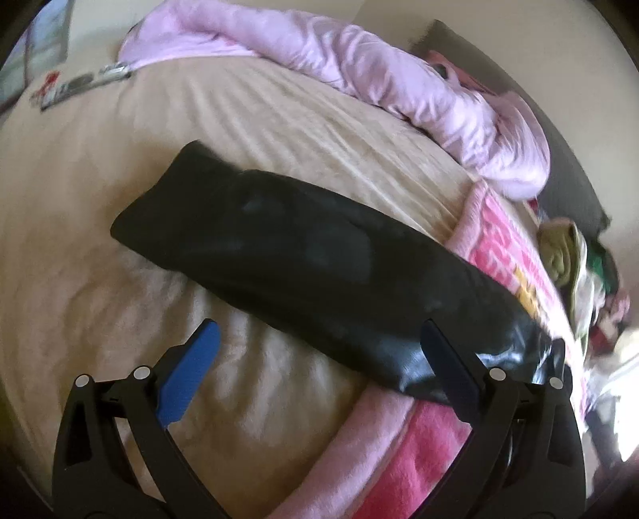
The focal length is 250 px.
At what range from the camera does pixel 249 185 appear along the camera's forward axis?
0.15m

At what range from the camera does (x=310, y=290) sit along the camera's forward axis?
0.452 ft

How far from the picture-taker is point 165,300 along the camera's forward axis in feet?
0.39

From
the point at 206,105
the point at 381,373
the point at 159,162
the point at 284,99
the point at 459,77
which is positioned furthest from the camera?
the point at 459,77

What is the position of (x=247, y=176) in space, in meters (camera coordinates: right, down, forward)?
(-0.047, -0.052, 0.153)

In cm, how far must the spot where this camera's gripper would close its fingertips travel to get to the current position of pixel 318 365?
3.3

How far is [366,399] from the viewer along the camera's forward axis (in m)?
0.13

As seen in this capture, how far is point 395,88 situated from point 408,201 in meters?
0.31

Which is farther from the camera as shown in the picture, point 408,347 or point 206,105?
point 206,105

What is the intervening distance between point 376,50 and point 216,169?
0.48 m

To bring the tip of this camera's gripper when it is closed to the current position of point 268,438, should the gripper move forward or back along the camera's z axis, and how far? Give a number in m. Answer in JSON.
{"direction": "back", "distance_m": 0.029}

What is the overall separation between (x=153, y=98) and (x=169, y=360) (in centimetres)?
29.5

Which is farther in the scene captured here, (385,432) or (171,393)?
(385,432)

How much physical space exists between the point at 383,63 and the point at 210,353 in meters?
0.55

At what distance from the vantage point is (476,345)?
0.547 ft

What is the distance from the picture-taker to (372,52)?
37.6 centimetres

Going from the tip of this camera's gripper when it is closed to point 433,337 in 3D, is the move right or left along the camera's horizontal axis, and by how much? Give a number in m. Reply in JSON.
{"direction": "right", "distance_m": 0.049}

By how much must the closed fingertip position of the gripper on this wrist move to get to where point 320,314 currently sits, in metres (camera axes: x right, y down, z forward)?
(0.001, -0.001, 0.005)

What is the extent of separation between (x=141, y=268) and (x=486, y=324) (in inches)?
10.97

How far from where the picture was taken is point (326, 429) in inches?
4.52

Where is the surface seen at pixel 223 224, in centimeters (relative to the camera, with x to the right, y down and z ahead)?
(-5.2, -1.6, 12.7)

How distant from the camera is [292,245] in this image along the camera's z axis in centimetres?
14.4

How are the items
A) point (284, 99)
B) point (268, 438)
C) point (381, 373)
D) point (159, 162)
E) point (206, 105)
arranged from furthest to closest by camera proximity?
point (284, 99)
point (206, 105)
point (159, 162)
point (381, 373)
point (268, 438)

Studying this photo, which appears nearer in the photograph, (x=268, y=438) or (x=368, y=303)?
(x=268, y=438)

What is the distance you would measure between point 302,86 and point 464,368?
47.1cm

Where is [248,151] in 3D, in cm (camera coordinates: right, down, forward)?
(-6.7, -9.7, 21.3)

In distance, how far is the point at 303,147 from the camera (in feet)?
0.83
